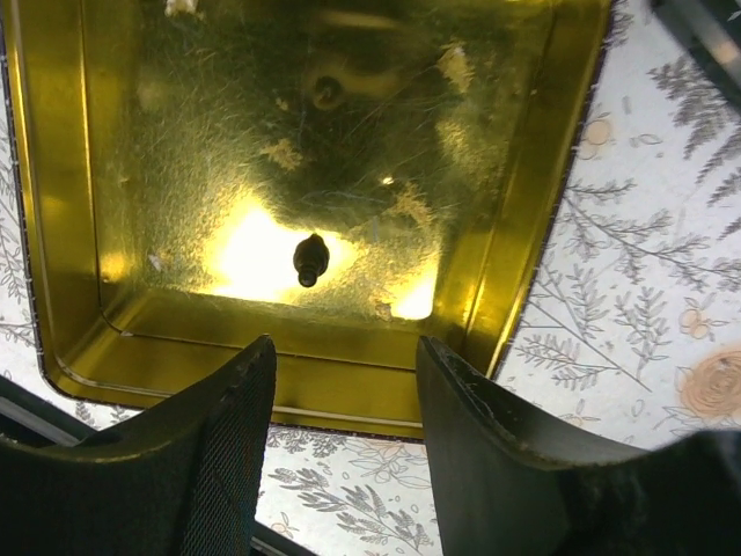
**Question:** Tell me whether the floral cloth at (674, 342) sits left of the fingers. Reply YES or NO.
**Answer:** NO

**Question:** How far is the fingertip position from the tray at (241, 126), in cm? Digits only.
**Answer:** 10.2

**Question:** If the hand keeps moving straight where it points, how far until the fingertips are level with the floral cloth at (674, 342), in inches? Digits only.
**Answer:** 2.0

